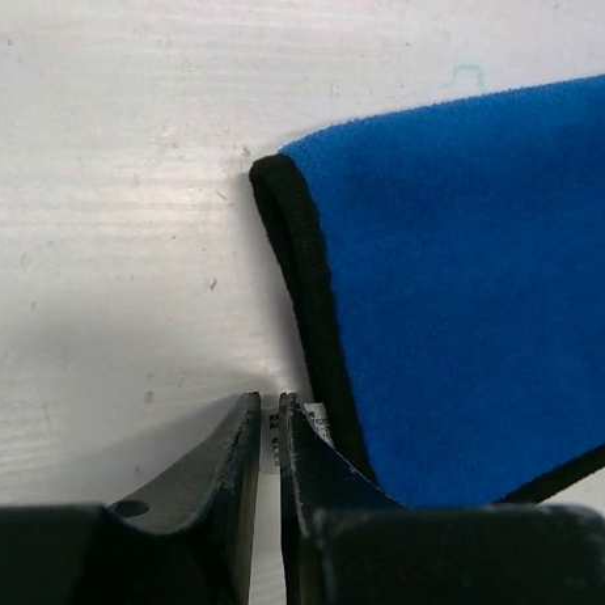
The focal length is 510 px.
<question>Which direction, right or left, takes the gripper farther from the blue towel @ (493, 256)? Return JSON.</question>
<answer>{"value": "left"}</answer>
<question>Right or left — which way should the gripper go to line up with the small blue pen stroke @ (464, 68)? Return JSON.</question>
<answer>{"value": "right"}</answer>
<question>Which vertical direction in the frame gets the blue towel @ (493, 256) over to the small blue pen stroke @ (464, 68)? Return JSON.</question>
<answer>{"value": "up"}</answer>
